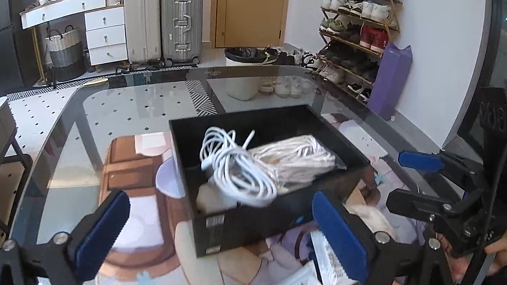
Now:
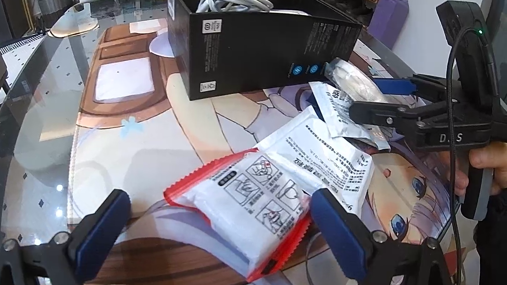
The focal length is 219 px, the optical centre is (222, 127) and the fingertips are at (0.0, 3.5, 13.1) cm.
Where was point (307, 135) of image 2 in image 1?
out of view
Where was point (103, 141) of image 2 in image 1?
out of view
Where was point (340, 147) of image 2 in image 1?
out of view
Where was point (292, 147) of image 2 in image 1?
out of view
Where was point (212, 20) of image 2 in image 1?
[215, 217]
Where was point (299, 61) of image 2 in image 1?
[302, 211]
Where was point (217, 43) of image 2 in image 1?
[220, 227]
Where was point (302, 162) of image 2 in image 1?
out of view
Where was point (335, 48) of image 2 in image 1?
[338, 191]
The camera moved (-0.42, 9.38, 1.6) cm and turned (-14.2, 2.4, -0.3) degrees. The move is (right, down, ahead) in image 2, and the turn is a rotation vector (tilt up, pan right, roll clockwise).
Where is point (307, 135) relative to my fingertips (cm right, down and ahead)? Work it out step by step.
Same point in image 1: out of view, so can't triangulate
Depth ~ 14.5 cm
Right of the camera ~ 5.9 cm
Down from the camera ~ 0.5 cm
From the fingertips = (right, down, depth) - fingertips = (5.9, 0.5, 14.5) - (0.0, 3.5, 13.1) = (5.9, -3.0, 1.4) cm
Would the fingertips close on that exact spot? no
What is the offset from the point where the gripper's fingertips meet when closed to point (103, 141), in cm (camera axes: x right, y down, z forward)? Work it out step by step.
Same point in image 1: out of view, so can't triangulate
Depth ~ 14.2 cm
Right of the camera ~ -8.6 cm
Down from the camera ~ 1.0 cm
From the fingertips = (right, down, depth) - fingertips = (-8.6, 1.0, 14.2) - (0.0, 3.5, 13.1) = (-8.6, -2.5, 1.1) cm
Would the fingertips close on that exact spot? no
